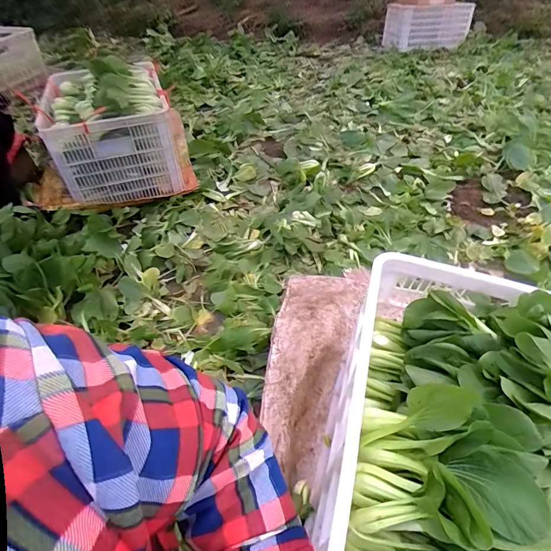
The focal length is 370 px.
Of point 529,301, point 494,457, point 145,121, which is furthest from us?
point 145,121

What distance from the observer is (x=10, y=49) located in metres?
1.767

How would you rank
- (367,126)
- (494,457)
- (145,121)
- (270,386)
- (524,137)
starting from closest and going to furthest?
(494,457) < (270,386) < (145,121) < (524,137) < (367,126)

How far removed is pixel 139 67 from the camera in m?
1.349

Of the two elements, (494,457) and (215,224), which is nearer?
(494,457)

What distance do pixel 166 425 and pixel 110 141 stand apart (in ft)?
3.731

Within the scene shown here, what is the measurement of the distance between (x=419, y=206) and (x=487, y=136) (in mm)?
717

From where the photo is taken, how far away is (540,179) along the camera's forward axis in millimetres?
1409

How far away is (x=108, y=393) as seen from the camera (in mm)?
195

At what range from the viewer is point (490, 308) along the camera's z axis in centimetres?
67.4

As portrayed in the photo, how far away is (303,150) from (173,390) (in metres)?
1.574

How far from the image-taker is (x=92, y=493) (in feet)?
0.539

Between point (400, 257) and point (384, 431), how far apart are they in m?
0.309

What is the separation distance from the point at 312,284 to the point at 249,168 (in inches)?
26.39

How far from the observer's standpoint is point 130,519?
0.172m

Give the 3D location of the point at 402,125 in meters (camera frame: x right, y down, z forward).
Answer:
(0.633, -0.746, 1.825)

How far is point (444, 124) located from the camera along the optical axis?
72.01 inches

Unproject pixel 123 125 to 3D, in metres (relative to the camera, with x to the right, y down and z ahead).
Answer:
(-0.459, -0.454, 1.106)

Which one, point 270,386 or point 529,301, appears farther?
point 270,386

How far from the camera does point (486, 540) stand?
0.372 meters

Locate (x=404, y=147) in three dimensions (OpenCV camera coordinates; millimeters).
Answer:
(593, -587, 1677)

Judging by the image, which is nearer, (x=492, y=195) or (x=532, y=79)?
(x=492, y=195)

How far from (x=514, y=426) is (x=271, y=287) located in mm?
704
